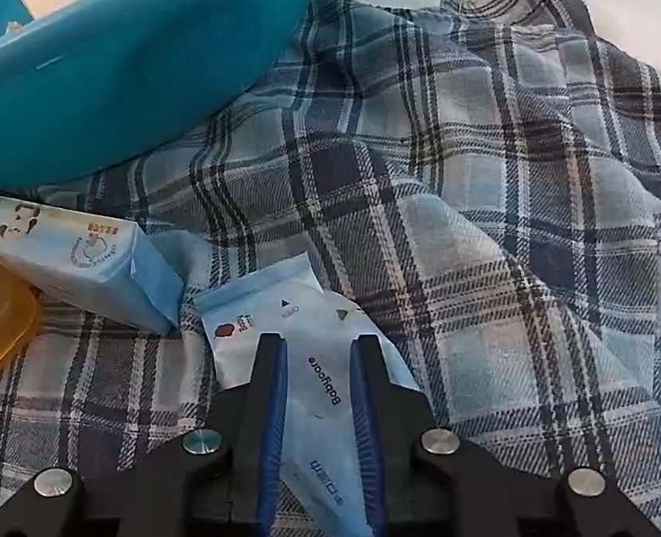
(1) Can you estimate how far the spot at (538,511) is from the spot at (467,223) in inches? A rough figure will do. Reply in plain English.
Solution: My estimate is 4 inches.
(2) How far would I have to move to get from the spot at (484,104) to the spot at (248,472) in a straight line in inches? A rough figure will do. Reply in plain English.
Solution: Roughly 6 inches in a straight line.
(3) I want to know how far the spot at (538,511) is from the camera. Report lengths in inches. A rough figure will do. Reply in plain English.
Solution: Looks like 3 inches.
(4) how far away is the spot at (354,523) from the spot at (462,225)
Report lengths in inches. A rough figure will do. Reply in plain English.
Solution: Just about 3 inches.
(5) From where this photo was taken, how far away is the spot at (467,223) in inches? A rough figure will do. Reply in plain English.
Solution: Estimated at 5 inches.
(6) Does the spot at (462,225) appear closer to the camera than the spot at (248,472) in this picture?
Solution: no
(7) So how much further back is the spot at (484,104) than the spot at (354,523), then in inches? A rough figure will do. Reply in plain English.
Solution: Just about 3 inches.
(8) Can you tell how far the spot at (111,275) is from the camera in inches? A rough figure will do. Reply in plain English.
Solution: Its depth is about 5 inches.
